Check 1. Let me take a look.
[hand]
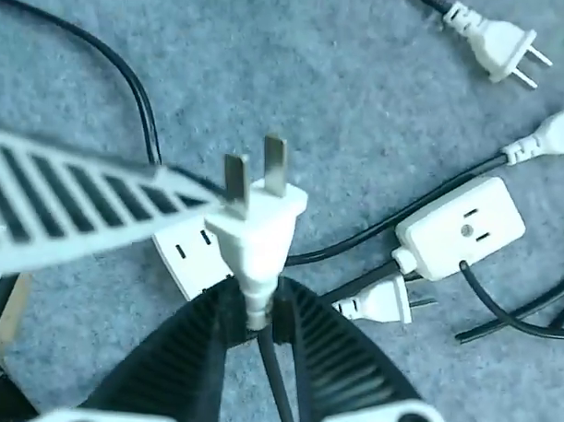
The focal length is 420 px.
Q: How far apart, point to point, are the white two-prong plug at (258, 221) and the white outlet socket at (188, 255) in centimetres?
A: 8.9
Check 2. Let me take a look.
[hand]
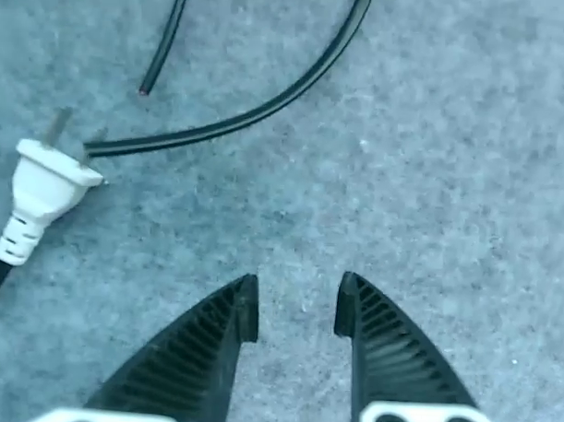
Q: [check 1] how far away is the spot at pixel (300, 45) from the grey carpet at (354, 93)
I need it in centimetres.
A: 3.3
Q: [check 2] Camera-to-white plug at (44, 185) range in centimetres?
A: 12.8
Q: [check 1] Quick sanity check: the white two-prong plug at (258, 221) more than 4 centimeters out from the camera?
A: yep
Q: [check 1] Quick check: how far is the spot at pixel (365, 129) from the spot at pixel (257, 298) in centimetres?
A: 11.0
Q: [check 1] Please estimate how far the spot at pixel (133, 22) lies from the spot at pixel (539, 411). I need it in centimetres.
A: 26.7
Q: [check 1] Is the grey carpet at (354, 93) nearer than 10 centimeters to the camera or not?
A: nope
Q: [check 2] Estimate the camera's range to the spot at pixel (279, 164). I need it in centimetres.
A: 14.3
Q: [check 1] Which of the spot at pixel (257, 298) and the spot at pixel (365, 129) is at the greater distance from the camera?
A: spot at pixel (365, 129)
